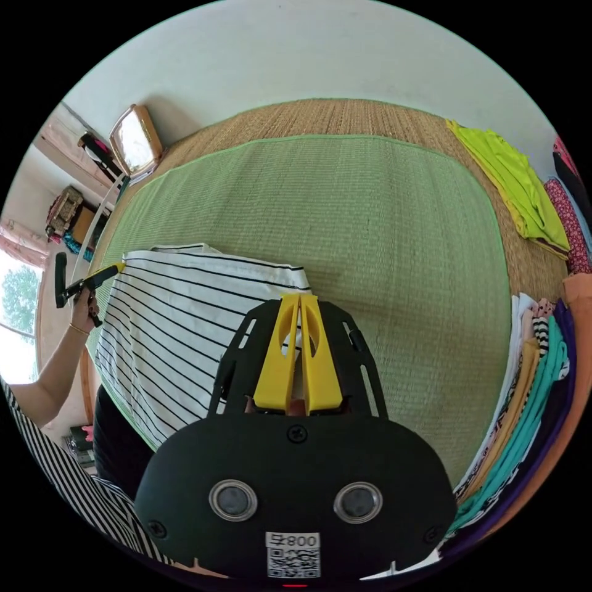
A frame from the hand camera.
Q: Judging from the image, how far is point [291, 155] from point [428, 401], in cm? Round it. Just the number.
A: 45
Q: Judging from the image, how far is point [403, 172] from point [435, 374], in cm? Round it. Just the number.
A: 31
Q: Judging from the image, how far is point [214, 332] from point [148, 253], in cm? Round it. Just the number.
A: 30
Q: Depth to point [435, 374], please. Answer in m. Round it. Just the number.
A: 0.15
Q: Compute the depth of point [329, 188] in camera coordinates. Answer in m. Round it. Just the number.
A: 0.23
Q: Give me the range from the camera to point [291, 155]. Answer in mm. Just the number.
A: 266
